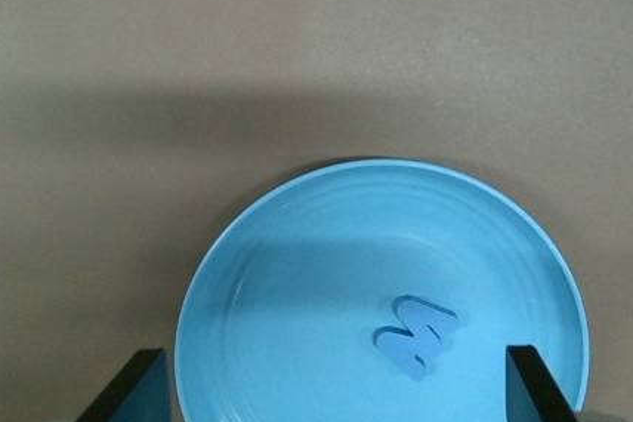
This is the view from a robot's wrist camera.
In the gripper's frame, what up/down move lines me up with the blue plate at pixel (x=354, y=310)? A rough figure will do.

The gripper should go 4 centimetres down.

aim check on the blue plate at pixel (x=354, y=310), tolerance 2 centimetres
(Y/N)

N

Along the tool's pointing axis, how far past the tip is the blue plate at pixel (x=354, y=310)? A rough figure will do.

12 centimetres or so.

